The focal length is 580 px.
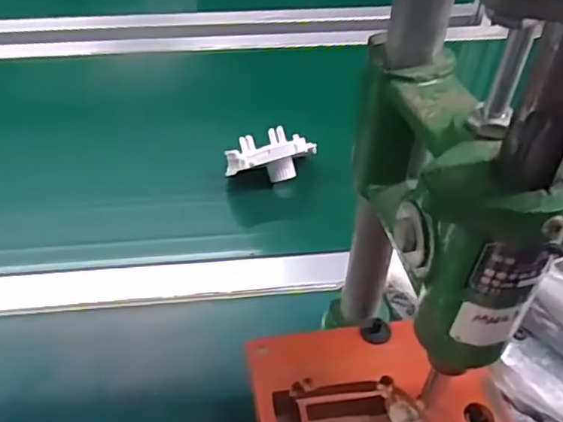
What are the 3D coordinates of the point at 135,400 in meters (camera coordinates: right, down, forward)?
(-0.105, 0.137, 0.417)

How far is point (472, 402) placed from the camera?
1.194 ft

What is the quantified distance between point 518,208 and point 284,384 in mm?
209

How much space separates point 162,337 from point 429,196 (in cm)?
30.0

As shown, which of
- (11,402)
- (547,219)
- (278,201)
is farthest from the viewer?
(278,201)

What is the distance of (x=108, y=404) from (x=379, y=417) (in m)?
0.190

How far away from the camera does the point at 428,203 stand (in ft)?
0.721

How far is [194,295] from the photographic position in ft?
1.641

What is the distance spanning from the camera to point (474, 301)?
0.239m

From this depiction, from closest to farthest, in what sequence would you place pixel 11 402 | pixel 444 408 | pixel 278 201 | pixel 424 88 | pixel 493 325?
pixel 493 325, pixel 424 88, pixel 444 408, pixel 11 402, pixel 278 201

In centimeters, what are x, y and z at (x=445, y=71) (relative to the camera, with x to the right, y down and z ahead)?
(8.0, -6.9, 28.8)

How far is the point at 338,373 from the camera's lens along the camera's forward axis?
37.7cm

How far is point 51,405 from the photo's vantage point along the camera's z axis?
40.8 centimetres

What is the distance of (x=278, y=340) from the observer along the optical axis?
1.290 feet

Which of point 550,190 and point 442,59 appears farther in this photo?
point 442,59

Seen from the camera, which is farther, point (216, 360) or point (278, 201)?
point (278, 201)

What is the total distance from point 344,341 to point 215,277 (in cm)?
16.2

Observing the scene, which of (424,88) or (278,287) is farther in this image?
(278,287)

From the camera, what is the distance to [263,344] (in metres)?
0.391

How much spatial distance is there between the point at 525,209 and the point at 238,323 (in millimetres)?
308

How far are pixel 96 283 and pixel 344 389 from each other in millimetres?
237

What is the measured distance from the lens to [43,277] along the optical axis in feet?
1.615

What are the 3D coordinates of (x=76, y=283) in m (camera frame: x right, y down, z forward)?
(-0.175, 0.062, 0.491)
